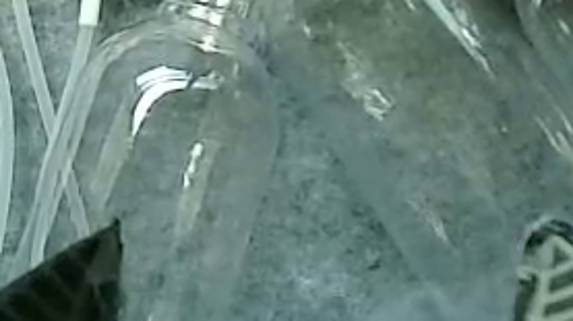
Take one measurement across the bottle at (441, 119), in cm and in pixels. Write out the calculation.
Real size ≈ 4.3 cm
Opposite edges: (351, 173), (532, 65)
Size in the image = √((532 − 351)² + (173 − 65)²) = 211 px
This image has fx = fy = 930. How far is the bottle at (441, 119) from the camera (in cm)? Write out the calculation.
Depth = focal length × real size ÷ size in the image = 930 × 4.3 ÷ 211 = 19.0 cm
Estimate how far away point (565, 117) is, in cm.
19.2
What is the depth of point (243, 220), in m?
0.20
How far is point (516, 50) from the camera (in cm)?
19.5
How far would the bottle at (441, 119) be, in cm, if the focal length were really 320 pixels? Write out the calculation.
Depth = focal length × real size ÷ size in the image = 320 × 4.3 ÷ 211 = 6.5 cm
